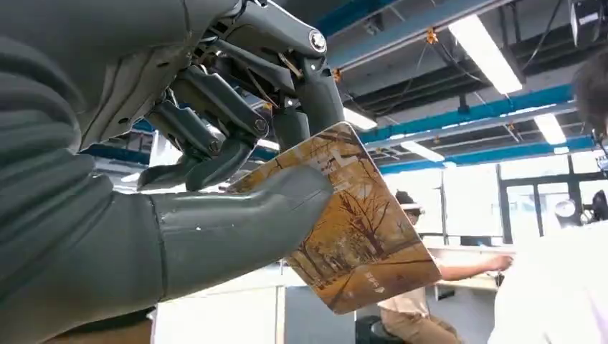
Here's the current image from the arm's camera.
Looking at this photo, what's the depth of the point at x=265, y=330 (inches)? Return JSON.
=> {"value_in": 19.4}
